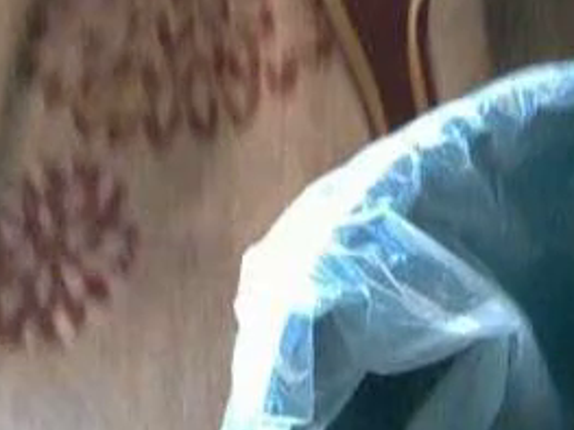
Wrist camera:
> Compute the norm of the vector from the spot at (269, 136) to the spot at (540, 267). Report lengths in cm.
~67.6 cm
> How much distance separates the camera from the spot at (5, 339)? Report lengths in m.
~0.802 m
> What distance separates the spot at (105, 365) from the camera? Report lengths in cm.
~77.2 cm
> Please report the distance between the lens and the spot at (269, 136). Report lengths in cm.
~90.6 cm
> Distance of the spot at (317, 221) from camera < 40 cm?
yes
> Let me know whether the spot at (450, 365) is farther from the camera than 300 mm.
no
